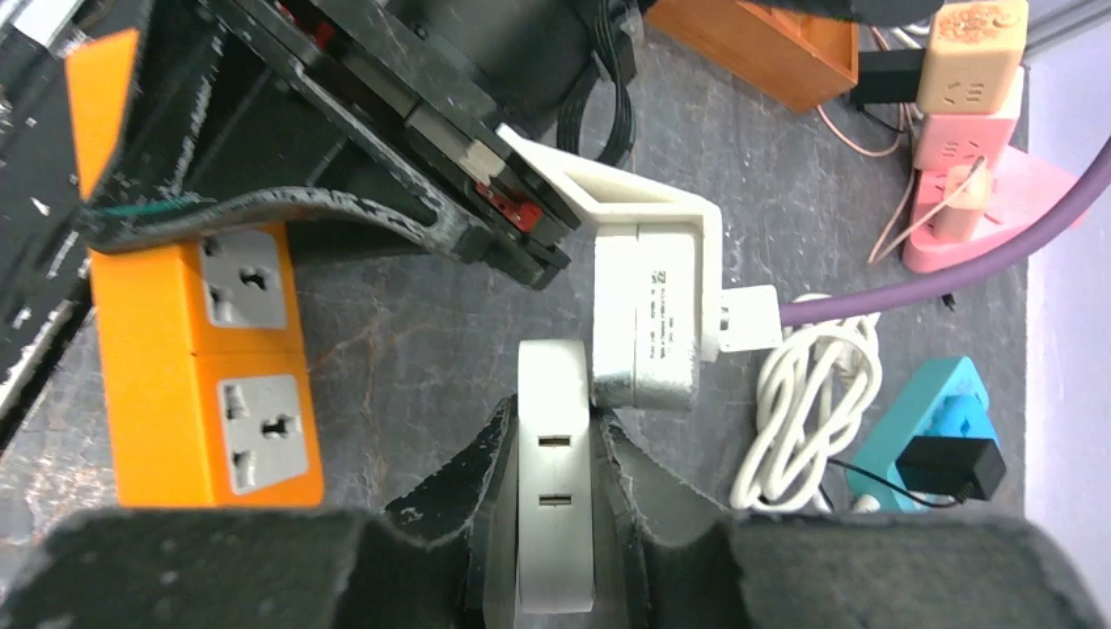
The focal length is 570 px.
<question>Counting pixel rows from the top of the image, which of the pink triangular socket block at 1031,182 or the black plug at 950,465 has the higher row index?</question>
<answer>the black plug</answer>
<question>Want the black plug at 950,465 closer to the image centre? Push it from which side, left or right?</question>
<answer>right</answer>
